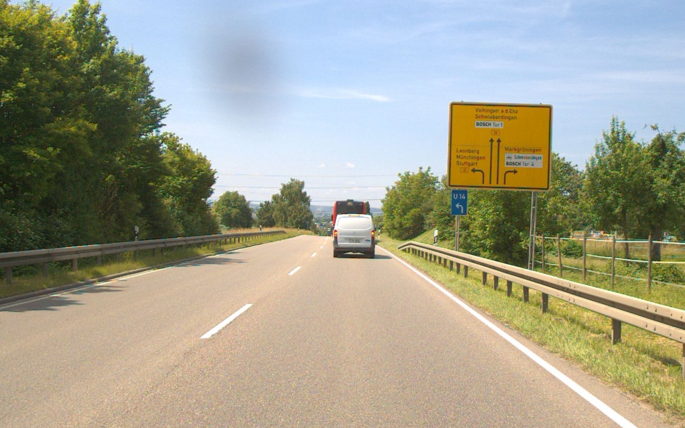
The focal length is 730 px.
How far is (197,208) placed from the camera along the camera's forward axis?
163 ft

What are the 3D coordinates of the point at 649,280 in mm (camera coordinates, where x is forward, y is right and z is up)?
(23761, 10107, -2082)

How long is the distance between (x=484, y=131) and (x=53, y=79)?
14616mm

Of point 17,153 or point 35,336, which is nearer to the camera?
point 35,336

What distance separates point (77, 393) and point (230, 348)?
8.26 ft

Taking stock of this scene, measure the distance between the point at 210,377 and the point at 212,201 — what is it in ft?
158

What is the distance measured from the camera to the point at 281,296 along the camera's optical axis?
597 inches

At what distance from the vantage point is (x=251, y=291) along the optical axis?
16288 millimetres

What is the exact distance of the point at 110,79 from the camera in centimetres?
2711

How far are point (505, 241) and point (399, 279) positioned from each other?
1751cm

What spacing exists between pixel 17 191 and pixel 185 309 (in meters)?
17.8

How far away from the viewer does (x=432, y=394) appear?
21.6 feet

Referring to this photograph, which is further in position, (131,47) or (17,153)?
(131,47)

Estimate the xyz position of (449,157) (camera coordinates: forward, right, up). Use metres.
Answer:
(26.79, 3.92, 1.99)

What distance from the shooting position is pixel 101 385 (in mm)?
7098

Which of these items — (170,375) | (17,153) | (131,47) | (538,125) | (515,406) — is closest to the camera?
(515,406)

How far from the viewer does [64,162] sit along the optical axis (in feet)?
80.5

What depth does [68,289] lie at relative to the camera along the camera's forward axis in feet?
53.8

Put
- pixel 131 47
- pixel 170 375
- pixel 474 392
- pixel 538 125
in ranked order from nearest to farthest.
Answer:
pixel 474 392 → pixel 170 375 → pixel 538 125 → pixel 131 47

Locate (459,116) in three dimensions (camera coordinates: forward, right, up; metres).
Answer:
(26.71, 4.29, 3.39)

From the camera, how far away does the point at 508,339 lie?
979 cm

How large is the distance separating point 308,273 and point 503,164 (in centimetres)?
898

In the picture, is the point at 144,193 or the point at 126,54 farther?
the point at 144,193
